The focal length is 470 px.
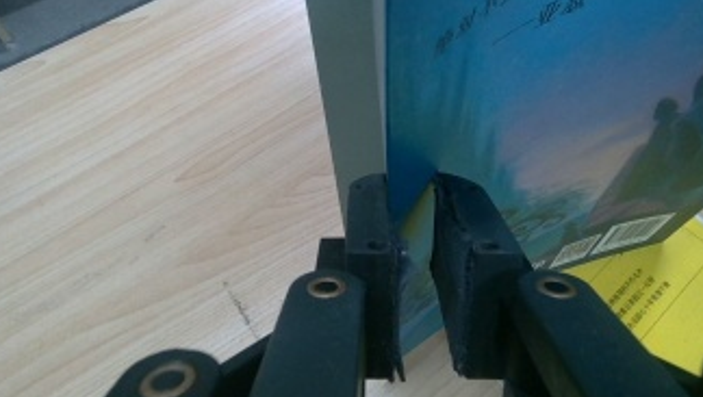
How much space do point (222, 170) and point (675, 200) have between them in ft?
0.827

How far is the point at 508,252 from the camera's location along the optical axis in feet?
0.245

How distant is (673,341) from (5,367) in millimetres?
340

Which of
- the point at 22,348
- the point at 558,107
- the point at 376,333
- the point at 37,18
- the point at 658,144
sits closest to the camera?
the point at 376,333

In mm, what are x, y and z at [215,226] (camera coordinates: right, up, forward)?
(-81, -17, 284)

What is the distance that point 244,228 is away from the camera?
28.2cm

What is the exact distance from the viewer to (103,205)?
29.6 centimetres

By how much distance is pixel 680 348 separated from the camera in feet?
0.752

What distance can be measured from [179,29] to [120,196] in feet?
0.516

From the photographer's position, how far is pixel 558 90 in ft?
0.343

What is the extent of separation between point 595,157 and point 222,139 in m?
0.234

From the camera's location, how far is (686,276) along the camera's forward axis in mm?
248

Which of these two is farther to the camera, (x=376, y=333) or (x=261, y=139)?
(x=261, y=139)

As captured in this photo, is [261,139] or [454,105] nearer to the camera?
[454,105]

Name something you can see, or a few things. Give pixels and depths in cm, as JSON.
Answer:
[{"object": "blue cover", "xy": [578, 79], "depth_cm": 10.3}]

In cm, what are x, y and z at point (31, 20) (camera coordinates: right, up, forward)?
(-89.9, 50.0, 131.2)

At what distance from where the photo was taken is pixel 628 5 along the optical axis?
0.087 meters

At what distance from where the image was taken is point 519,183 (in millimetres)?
149
